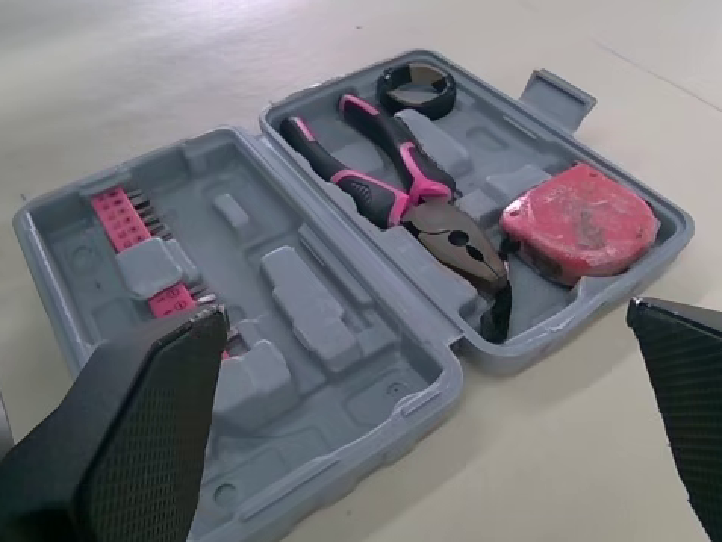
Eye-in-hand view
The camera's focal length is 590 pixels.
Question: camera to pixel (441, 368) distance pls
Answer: ~21.7 cm

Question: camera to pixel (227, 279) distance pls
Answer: ~26.3 cm

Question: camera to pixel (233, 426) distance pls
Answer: ~21.5 cm

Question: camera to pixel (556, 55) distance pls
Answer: ~39.8 cm

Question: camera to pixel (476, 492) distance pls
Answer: ~20.5 cm

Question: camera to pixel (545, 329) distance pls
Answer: ~22.6 cm

